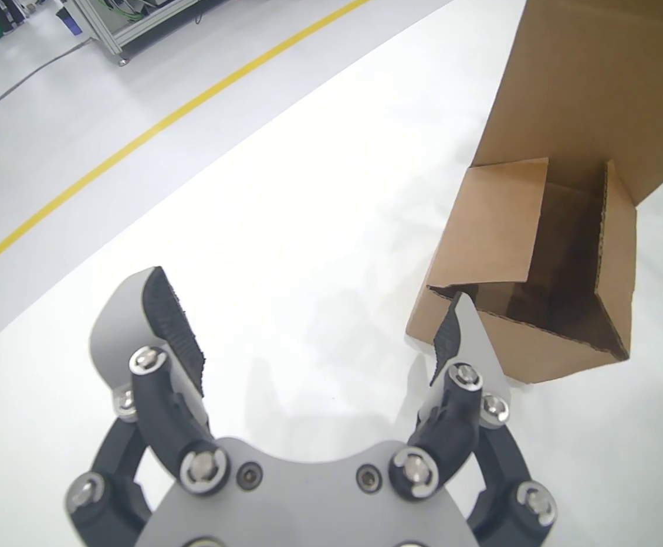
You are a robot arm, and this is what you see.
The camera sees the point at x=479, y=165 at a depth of 16.9 cm.
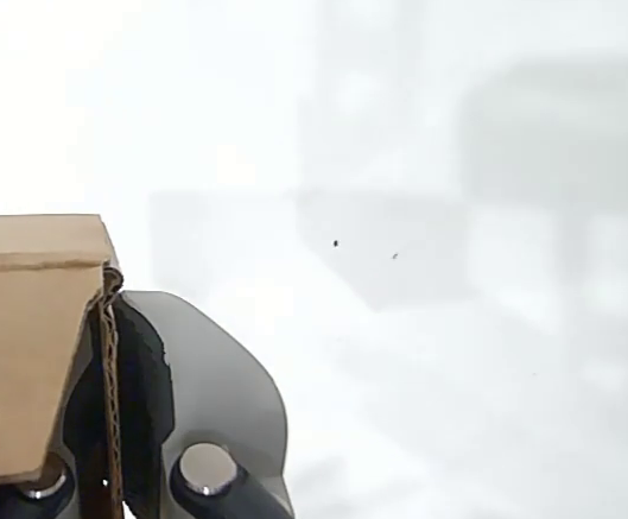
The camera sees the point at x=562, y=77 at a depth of 18.1 cm.
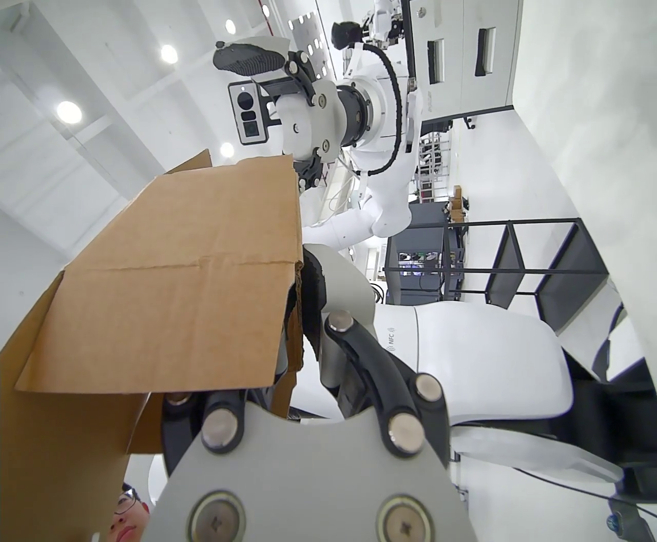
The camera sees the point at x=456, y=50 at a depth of 64.7 cm.
